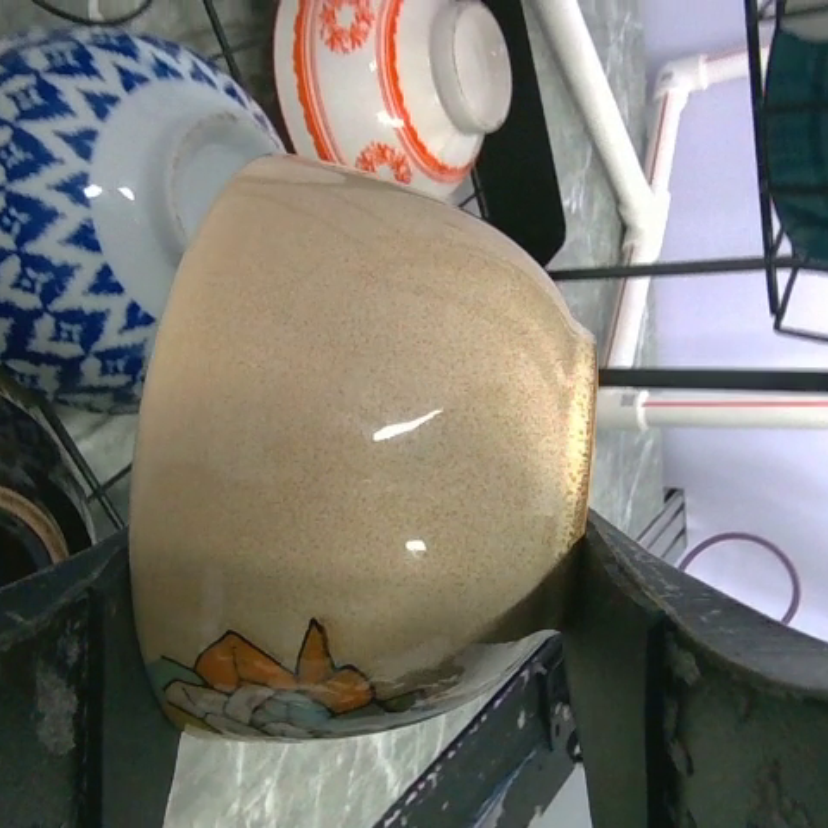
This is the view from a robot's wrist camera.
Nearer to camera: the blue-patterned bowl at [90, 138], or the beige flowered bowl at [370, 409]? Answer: the beige flowered bowl
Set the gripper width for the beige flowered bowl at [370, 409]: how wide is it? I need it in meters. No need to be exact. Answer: 0.07 meters
